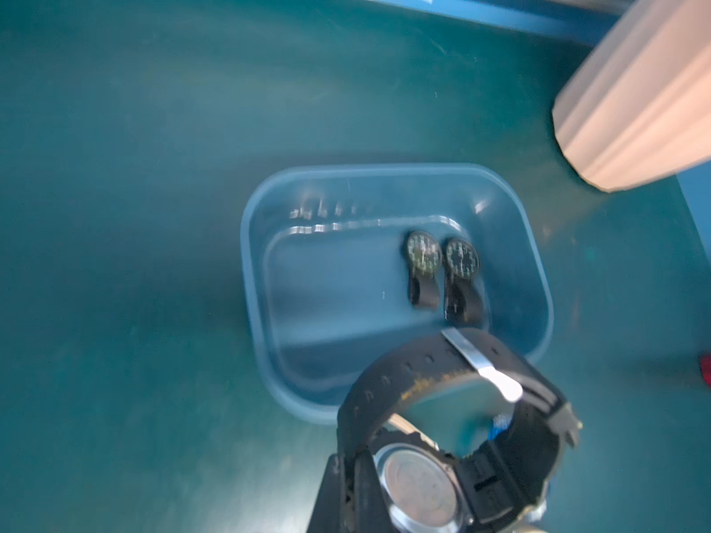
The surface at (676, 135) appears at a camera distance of 31.2 centimeters.
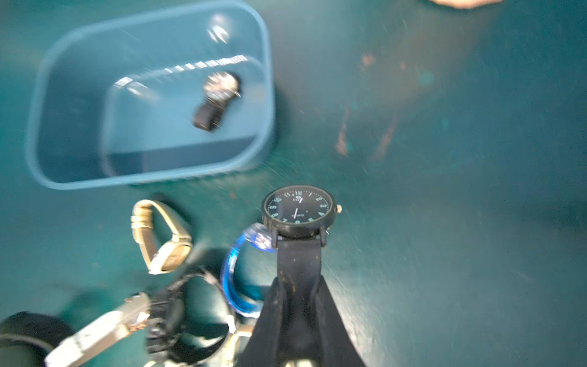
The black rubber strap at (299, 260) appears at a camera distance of 9.1 centimeters.
